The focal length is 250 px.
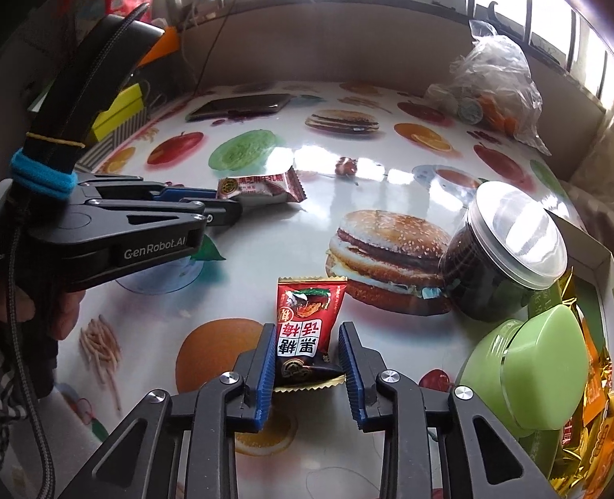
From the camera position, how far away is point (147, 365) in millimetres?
116

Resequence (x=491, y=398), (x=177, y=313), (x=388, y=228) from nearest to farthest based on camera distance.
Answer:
(x=491, y=398) → (x=177, y=313) → (x=388, y=228)

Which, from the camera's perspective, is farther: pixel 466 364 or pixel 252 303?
pixel 252 303

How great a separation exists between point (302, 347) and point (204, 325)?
6.5 centimetres

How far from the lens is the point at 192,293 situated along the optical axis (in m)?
0.145

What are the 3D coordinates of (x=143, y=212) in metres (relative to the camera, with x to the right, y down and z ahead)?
(-0.072, -0.018, 0.091)

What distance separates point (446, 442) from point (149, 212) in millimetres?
145

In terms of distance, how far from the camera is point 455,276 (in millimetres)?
132

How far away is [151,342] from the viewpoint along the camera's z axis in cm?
12.5

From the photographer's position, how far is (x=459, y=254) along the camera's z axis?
0.128 metres

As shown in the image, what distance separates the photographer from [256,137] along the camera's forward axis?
0.876 ft

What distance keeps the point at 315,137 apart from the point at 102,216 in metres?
0.235

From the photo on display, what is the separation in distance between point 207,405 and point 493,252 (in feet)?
0.427

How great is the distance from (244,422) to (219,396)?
1.1 centimetres

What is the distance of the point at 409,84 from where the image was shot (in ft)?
1.318

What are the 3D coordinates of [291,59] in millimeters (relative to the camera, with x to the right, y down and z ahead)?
(-34, -421, 426)

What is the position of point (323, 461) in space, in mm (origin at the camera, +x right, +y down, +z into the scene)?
(8, 101, 86)

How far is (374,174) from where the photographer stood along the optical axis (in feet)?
0.692

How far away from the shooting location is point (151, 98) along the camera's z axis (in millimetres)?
428

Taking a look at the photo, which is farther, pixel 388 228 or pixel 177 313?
pixel 388 228

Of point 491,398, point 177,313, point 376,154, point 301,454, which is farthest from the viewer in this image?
point 376,154

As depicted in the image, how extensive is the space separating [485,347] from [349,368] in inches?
2.67

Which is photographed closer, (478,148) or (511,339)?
(511,339)
